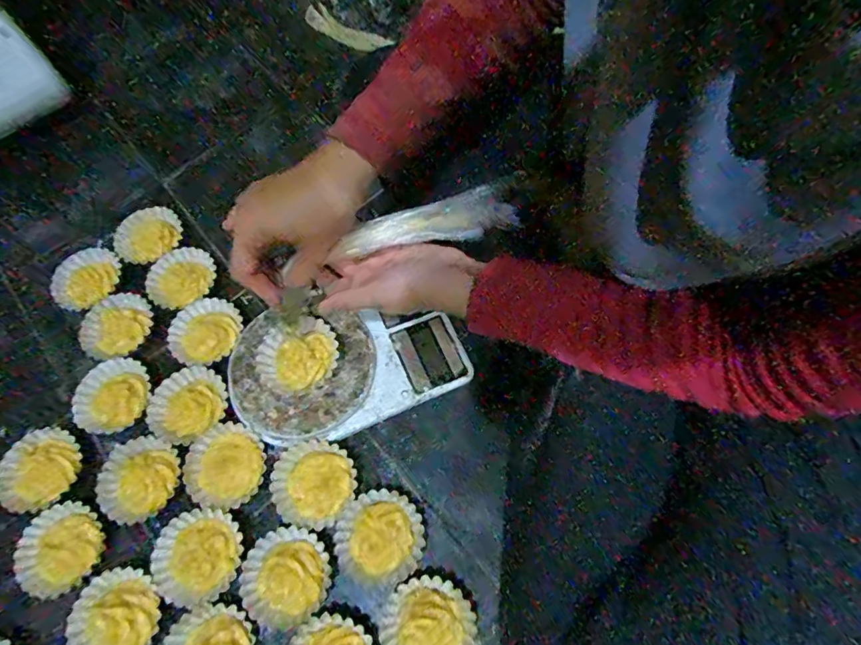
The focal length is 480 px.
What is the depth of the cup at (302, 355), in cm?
44.4
